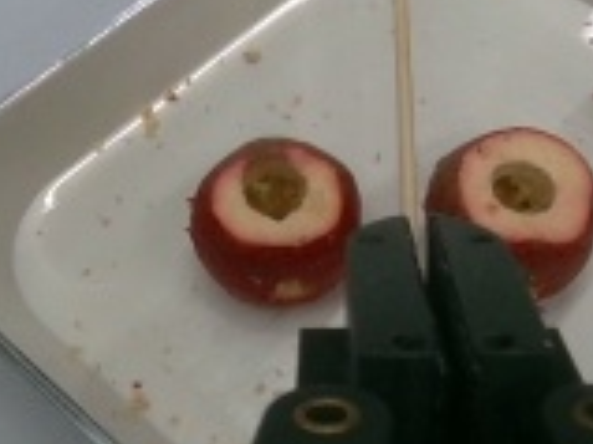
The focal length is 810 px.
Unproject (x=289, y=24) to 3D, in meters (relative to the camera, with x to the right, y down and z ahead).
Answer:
(-0.001, -0.044, 0.180)

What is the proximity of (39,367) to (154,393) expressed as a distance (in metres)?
0.02

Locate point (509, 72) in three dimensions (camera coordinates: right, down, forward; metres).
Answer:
(0.046, -0.032, 0.173)

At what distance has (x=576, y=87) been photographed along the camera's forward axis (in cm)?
17.1

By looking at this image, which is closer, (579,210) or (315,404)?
(315,404)

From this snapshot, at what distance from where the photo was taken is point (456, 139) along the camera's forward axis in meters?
0.16

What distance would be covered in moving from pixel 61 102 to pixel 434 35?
0.265ft

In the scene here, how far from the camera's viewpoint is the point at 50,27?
183 millimetres

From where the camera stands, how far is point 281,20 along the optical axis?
0.18m

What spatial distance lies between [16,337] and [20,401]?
13 mm

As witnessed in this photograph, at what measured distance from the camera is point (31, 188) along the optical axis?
0.15 m

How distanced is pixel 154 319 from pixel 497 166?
6.5cm

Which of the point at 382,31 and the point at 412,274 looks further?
the point at 382,31

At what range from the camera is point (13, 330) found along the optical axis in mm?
132

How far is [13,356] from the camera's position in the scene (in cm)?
12.1

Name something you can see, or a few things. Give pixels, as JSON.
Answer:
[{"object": "thin wooden skewer", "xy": [404, 31]}]

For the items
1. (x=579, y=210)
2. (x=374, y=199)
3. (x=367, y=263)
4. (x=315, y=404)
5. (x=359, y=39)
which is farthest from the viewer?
(x=359, y=39)

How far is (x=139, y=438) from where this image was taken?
12.7cm
